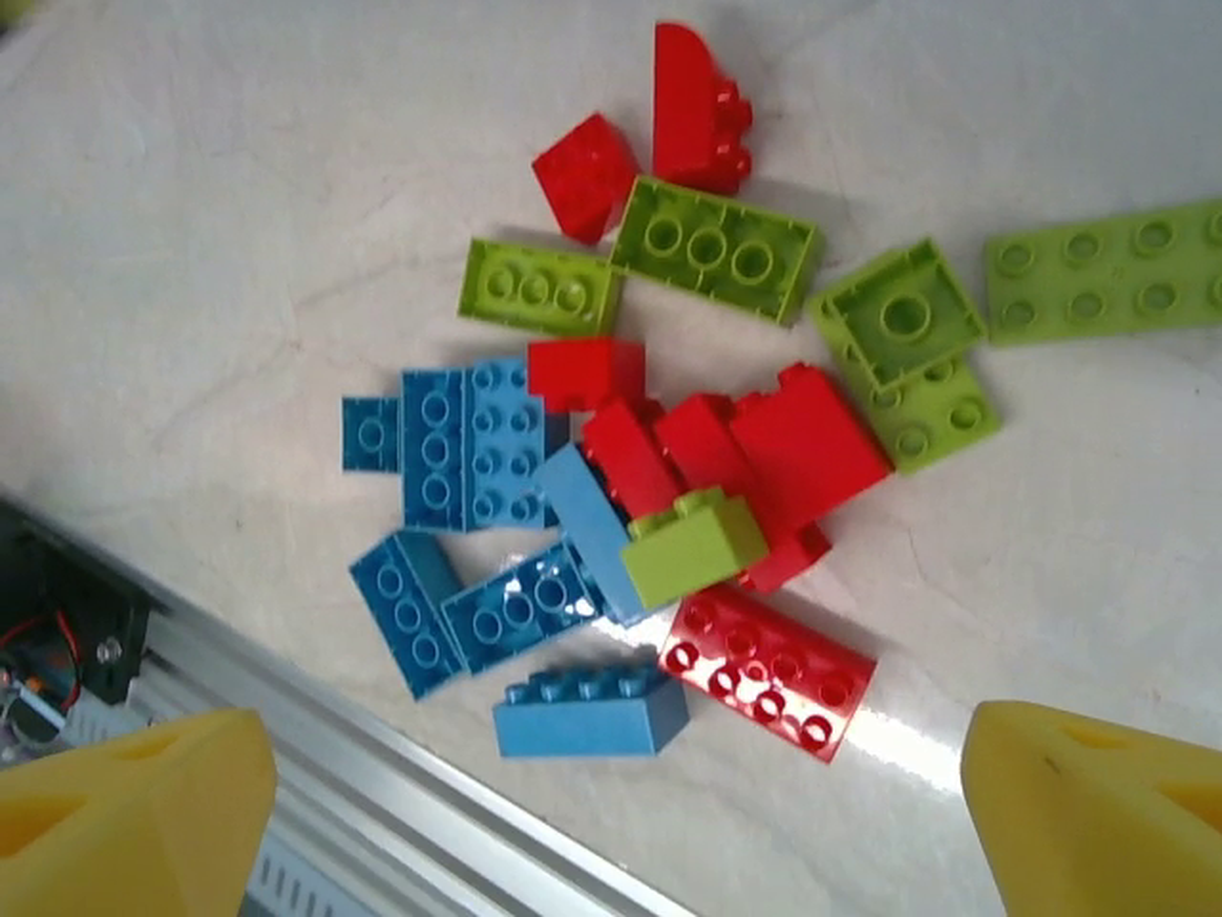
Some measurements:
Is the lime brick at (562,295) narrow enough to fit in a gripper that opens to 0.055 m? True or false? Answer: true
Based on the image, is the stray red lego at (791,679) more than 0.052 m across? True or false? Answer: false
The stray red lego at (791,679) remains still. In the picture, must the green brick at (711,247) travel down or up to get to it? Answer: down
Which direction, right or left, gets the lime brick at (562,295) over to the stray red lego at (791,679)? Answer: right
Is the light blue brick at (621,707) too wide for a parallel gripper with a 0.05 m stroke? True or false? Answer: false
For moving the light blue brick at (621,707) to the lime brick at (562,295), state the direction in the image: up or down. Answer: up
